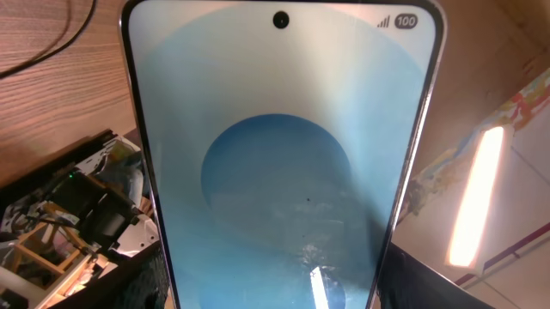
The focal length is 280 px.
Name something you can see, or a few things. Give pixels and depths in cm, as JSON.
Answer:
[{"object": "phone", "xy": [275, 129], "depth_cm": 7.0}]

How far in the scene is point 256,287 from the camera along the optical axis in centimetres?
9.0

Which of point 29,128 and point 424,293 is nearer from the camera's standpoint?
point 424,293

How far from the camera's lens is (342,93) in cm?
6.6

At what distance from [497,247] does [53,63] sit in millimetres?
2723

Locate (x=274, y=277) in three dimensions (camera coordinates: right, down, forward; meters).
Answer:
(0.000, 0.039, 0.089)

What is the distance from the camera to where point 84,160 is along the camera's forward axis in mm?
494

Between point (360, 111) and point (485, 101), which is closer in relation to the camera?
point (360, 111)

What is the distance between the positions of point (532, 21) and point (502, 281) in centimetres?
209.5

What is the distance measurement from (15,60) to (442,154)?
3.346 ft

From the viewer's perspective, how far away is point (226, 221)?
0.081 meters

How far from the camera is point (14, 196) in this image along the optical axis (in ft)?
1.270

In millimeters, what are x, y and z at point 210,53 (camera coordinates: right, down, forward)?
(-14, -23, 62)

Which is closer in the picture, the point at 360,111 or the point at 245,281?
the point at 360,111

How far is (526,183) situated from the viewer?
6.705ft

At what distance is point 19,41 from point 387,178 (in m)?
0.338

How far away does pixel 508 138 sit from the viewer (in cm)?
214.4

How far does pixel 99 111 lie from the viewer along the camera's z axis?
47.8 centimetres
